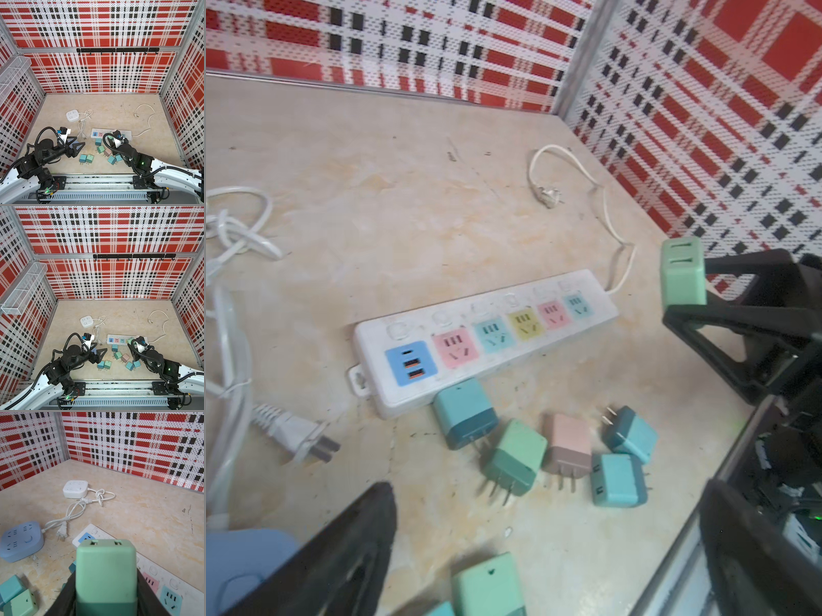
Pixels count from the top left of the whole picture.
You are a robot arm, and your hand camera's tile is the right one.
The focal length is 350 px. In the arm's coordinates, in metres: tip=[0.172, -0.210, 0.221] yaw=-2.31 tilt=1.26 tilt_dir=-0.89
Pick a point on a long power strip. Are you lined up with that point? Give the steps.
Long power strip: at (486, 336)
Spot straight below the gripper: (413, 593)
Offset right in the picture ~ 0.017 m
Offset up in the picture ~ 0.186 m
Picture right, in the arm's axes = (cos(yaw), sin(yaw)) = (cos(-2.31), sin(-2.31)) = (-0.674, -0.739)
Picture up, in the arm's axes = (-sin(yaw), cos(yaw)) = (0.739, -0.674)
Move = offset right * picture right + offset up * picture up = 0.017 * (-0.674, -0.739) + 0.186 * (0.739, -0.674) = (0.126, -0.138) m
Goal = tip + move = (0.172, -0.210) + (0.126, -0.138) = (0.298, -0.348) m
Distance to move = sqrt(0.126**2 + (-0.138)**2) = 0.187 m
Lined up (within 0.02 m)? 0.187 >= 0.02, so no
